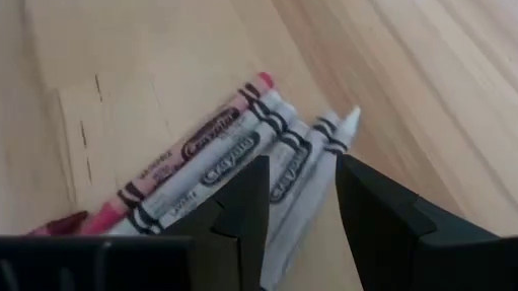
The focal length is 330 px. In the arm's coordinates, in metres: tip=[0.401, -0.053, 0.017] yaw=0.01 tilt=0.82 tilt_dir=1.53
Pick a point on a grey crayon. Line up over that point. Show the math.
Grey crayon: at (303, 174)
Where the gripper would land: (299, 182)
Gap right in the image ≈ 0.001 m
Gap up in the image ≈ 0.003 m
Image right, in the arm's axes = (cos(yaw), sin(yaw)) = (cos(0.01), sin(0.01)) = (1.000, 0.010)
Image up, in the arm's axes = (-sin(yaw), cos(yaw)) = (-0.010, 1.000)
Move = gap right × image right + gap up × image up = 0.001 × (1.000, 0.010) + 0.003 × (-0.010, 1.000) = (0.001, 0.003) m
New position = tip + move = (0.401, -0.053) + (0.001, 0.003) = (0.402, -0.050) m
Length of the move = √(0.001² + 0.003²) = 0.003 m
Lined up already (within 0.02 m)? 0.003 < 0.02, so yes
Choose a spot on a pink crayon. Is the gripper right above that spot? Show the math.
Pink crayon: at (197, 144)
Where the gripper would land: (299, 182)
Gap right in the image ≈ -0.041 m
Gap up in the image ≈ 0.014 m
Image right, in the arm's axes = (cos(yaw), sin(yaw)) = (cos(0.01), sin(0.01)) = (1.000, 0.010)
Image up, in the arm's axes = (-sin(yaw), cos(yaw)) = (-0.010, 1.000)
Move = gap right × image right + gap up × image up = -0.041 × (1.000, 0.010) + 0.014 × (-0.010, 1.000) = (-0.041, 0.014) m
New position = tip + move = (0.401, -0.053) + (-0.041, 0.014) = (0.360, -0.039) m
Length of the move = √((-0.041)² + 0.014²) = 0.043 m
Lined up (within 0.02 m)? 0.043 ≥ 0.02, so no
